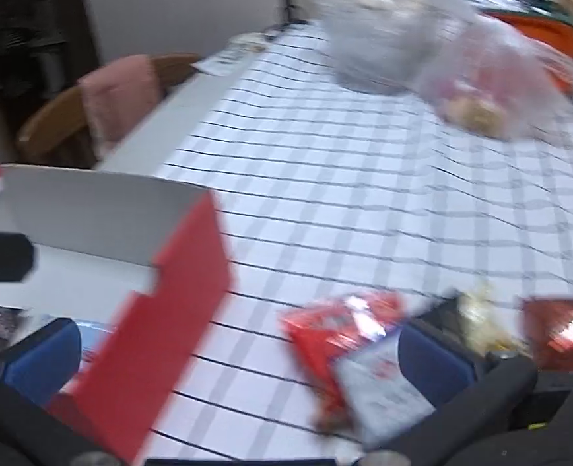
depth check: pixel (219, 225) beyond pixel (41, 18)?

nope

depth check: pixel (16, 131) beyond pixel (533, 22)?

yep

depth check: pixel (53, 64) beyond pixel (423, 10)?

yep

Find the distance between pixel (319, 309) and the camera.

approximately 15.3in

